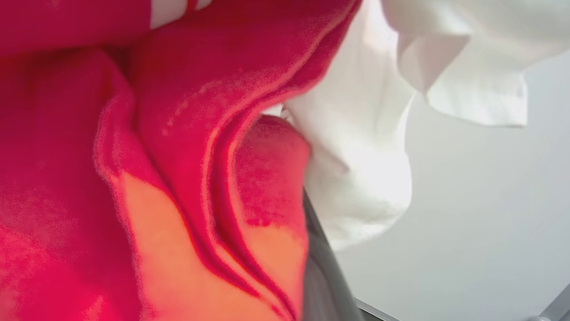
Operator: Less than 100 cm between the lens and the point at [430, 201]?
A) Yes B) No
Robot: A)
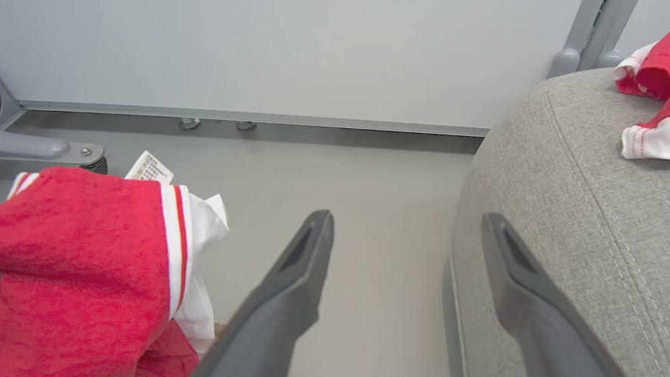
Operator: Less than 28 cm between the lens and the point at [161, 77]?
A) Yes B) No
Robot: B)
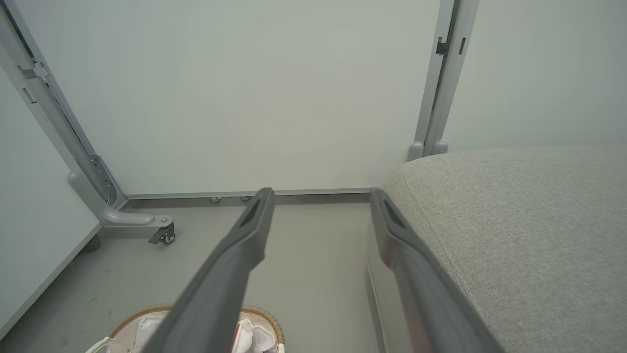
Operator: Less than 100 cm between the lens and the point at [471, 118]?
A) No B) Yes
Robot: B)
